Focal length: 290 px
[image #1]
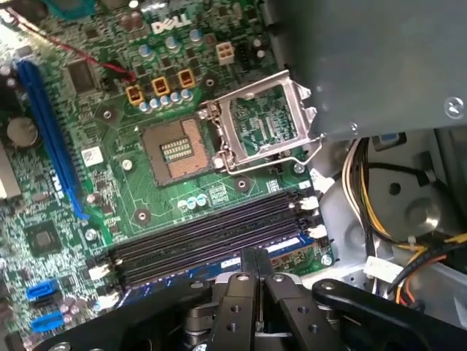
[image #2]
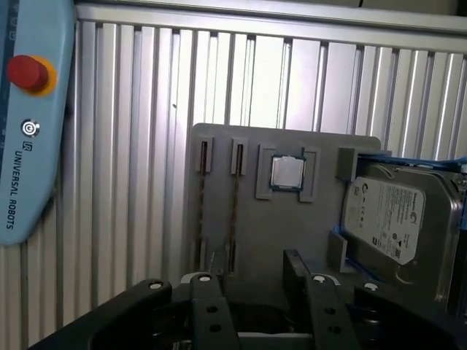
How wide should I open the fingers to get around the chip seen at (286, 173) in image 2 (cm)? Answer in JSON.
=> {"estimate_cm": 3.2}
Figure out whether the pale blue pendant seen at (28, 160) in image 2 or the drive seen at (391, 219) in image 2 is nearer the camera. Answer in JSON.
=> {"estimate": "drive"}
